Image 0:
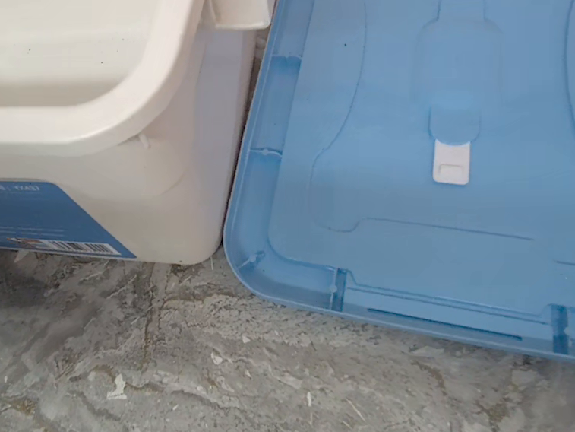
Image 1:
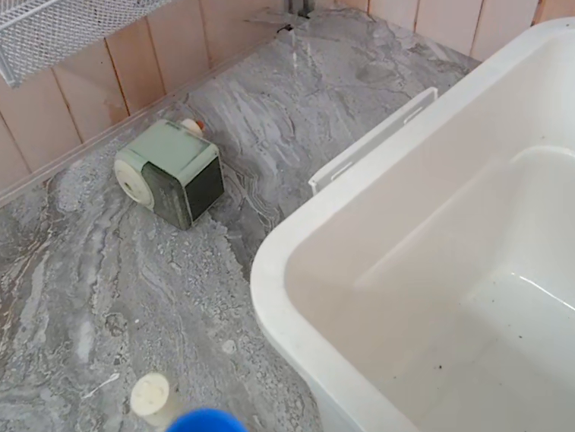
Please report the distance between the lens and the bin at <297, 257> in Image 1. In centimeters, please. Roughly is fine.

About 21 cm.

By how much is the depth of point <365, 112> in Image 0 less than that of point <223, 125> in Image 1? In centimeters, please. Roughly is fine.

19 cm.

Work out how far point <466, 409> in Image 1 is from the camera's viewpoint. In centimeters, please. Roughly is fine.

About 34 cm.

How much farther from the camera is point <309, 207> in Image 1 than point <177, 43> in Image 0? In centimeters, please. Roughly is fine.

6 cm.

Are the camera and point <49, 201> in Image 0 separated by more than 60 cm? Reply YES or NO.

NO.

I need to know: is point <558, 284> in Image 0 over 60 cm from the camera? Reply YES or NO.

NO.

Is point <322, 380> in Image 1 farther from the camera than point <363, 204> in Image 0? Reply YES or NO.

NO.

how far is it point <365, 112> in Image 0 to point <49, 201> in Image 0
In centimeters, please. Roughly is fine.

About 20 cm.

